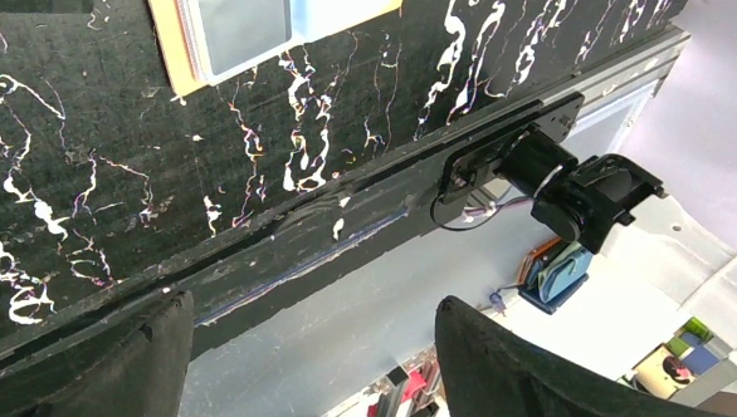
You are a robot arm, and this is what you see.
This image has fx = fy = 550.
Compute the depth of the spot at (567, 101) in camera coordinates. Use centimeters. Reply in plain English.
Answer:
Relative to the camera, the spot at (567, 101) sits at a depth of 62.4 centimeters.
What's the distance to the spot at (521, 259) from the camera position (centimeters)? Reply in plain English.
Answer:
The estimated depth of the spot at (521, 259) from the camera is 93.1 centimeters.
Camera distance of the spot at (229, 204) (centimeters)? Reply in plain English.
Answer:
The spot at (229, 204) lies at roughly 38.9 centimeters from the camera.
How far back from the lens is the spot at (526, 167) (centimeters)? Reply in plain English.
Answer:
In camera coordinates, the spot at (526, 167) has a depth of 58.1 centimeters.
Estimate the real-world distance between the spot at (497, 287) and the spot at (229, 204). Use centimeters. Reply in plain English.
Answer:
The estimated distance from the spot at (229, 204) to the spot at (497, 287) is 67.7 centimeters.
From this vantage point, how far off is the spot at (501, 364) (centimeters)? Reply in plain English.
Answer:
Seen from the camera, the spot at (501, 364) lies at a depth of 9.9 centimeters.
